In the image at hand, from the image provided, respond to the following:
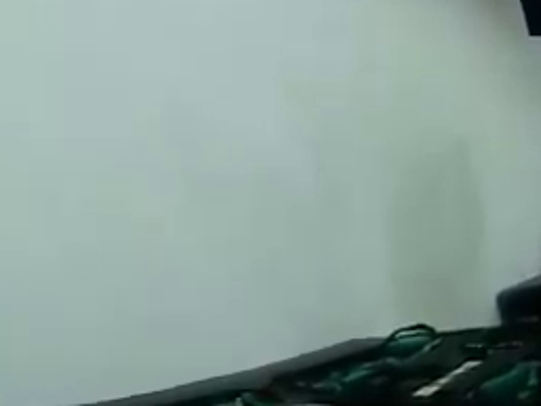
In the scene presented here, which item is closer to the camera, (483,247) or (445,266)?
(445,266)

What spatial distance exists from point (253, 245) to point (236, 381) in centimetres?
27.6

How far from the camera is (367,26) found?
1.241m

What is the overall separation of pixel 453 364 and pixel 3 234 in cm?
60.1

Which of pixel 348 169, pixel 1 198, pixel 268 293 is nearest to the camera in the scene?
pixel 1 198

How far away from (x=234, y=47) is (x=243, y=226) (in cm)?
38.8

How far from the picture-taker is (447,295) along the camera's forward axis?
45.89 inches

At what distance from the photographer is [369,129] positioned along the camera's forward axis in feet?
3.618

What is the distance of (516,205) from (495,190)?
205 mm

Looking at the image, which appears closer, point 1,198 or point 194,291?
point 1,198

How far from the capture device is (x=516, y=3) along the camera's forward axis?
7.353 ft

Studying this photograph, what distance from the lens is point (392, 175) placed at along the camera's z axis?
1.115 m

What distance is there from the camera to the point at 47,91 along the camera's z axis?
647mm

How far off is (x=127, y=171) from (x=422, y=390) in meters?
0.555

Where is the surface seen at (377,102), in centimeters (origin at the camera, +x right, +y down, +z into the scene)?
(29.5, -27.0, 115.8)

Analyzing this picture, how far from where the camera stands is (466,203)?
1.328 metres

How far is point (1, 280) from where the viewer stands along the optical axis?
1.764 feet

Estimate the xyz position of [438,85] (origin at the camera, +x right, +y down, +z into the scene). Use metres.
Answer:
(0.585, -0.398, 1.406)

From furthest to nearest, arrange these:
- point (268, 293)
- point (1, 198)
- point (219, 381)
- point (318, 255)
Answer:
point (318, 255) → point (268, 293) → point (219, 381) → point (1, 198)

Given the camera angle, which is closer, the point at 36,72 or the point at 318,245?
the point at 36,72

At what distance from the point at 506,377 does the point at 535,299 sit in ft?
3.789

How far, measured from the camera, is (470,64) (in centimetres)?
163.0

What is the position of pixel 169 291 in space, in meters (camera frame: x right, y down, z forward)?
(-0.161, 0.142, 0.693)
